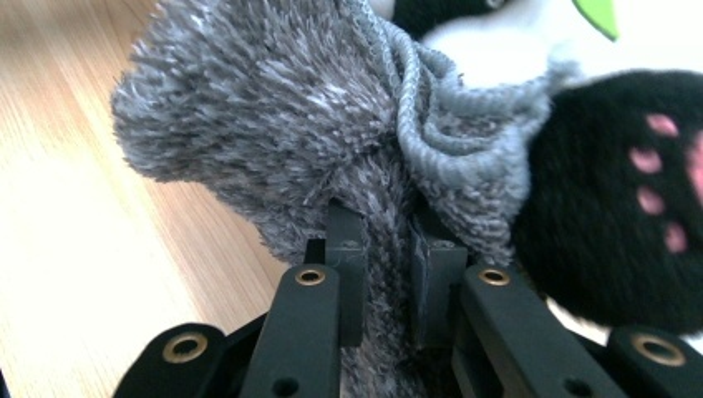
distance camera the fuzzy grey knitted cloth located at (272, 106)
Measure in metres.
Approx. 0.087 m
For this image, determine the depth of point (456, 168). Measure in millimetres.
Approx. 81 mm
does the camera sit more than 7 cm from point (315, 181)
Yep
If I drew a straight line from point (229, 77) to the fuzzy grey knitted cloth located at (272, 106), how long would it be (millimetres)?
Approx. 12 mm
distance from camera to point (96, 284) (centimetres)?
Approx. 16.8 cm
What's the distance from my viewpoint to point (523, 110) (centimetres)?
Approx. 8.4 cm
